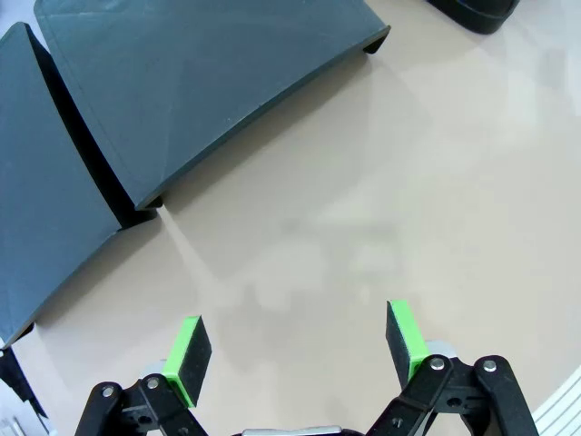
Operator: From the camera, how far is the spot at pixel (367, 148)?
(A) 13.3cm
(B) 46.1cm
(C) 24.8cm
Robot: (C)
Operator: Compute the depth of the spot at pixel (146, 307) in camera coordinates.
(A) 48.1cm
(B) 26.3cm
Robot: (B)
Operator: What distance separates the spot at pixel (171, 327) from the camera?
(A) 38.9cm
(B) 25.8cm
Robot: (B)
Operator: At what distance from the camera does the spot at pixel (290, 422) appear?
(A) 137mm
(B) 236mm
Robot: (B)
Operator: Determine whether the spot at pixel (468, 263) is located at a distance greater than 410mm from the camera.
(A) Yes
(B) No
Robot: (B)
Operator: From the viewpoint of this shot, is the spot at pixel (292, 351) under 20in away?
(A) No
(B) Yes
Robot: (B)
